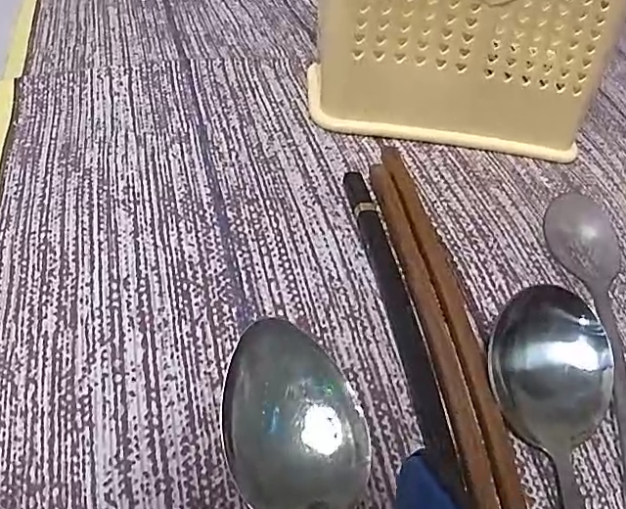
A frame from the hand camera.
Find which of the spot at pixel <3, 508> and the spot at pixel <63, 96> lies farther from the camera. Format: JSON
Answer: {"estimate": "spot at pixel <63, 96>"}
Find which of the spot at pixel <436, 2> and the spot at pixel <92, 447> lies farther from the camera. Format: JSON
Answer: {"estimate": "spot at pixel <436, 2>"}
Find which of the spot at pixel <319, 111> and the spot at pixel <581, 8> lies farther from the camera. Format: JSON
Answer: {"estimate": "spot at pixel <319, 111>"}
